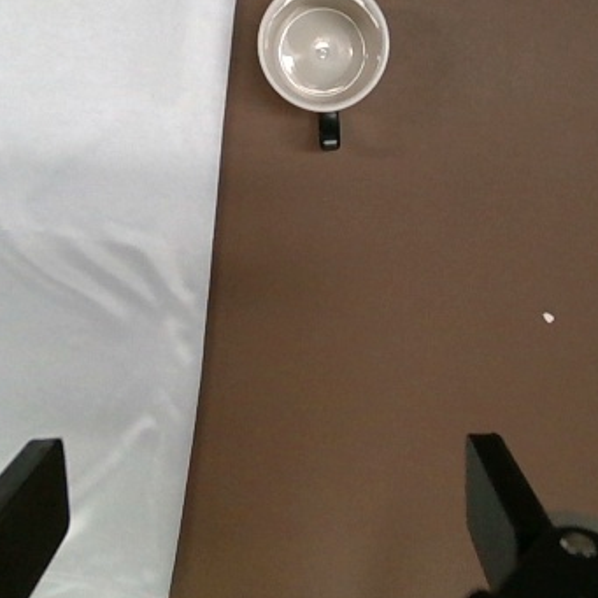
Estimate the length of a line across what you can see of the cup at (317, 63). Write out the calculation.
Actual size ≈ 10.2 cm
Edges: (280, 93), (381, 12)
Size in pixels = √((381 - 280)² + (93 - 12)²) = 129 px
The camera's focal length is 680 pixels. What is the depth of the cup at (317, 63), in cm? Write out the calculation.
Depth = focal length · actual size / size in pixels = 680 · 10.2 / 129 = 53.8 cm
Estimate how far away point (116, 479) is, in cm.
62.6
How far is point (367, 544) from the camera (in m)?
0.63
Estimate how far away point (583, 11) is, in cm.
56.1
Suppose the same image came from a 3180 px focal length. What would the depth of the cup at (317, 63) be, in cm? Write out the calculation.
Depth = focal length · actual size / size in pixels = 3180 · 10.2 / 129 = 251.4 cm
